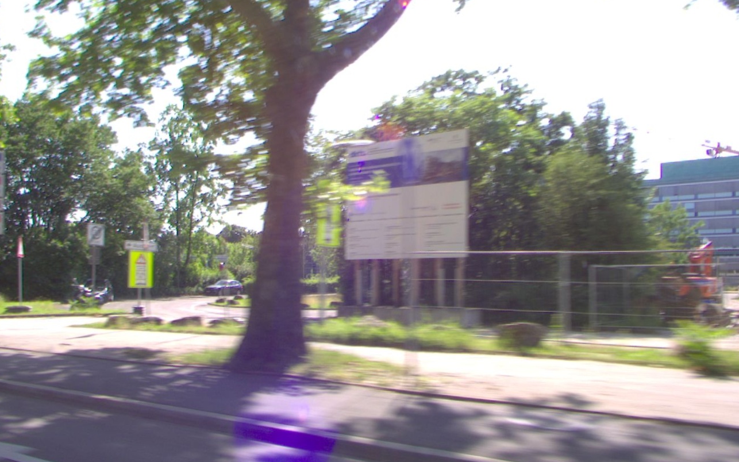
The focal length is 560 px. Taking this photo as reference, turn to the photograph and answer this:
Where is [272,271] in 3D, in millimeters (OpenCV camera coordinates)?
(-1511, 603, 8610)

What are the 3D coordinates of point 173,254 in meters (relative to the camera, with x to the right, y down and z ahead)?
(-17.70, 1.99, 49.78)

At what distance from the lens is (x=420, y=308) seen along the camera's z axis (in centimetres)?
2067

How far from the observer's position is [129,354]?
382 inches

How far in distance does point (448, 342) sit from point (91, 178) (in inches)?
1409

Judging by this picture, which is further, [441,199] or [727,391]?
[441,199]

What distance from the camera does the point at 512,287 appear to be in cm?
1977

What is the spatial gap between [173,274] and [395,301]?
3571 centimetres

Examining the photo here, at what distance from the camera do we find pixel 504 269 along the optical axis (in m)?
25.2

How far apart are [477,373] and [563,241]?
14.1 metres

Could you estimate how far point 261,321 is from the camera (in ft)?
28.0

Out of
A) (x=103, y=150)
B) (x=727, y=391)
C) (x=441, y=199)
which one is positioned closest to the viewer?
(x=727, y=391)

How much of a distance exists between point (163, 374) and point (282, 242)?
2.58 meters

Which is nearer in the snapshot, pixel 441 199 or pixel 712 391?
pixel 712 391

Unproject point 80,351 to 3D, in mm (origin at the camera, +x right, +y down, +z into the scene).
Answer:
(-5450, 2193, 10179)

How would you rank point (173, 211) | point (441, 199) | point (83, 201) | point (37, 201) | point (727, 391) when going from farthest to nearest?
1. point (173, 211)
2. point (83, 201)
3. point (37, 201)
4. point (441, 199)
5. point (727, 391)

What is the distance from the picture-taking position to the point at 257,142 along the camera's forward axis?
9448 millimetres

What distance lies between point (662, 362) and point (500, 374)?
2.89 metres

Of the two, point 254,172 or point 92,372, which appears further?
point 254,172

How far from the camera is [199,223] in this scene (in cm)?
5524

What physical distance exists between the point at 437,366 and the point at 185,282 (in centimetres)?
5048

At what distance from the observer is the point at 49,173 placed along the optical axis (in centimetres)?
3588

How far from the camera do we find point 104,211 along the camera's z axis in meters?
43.7
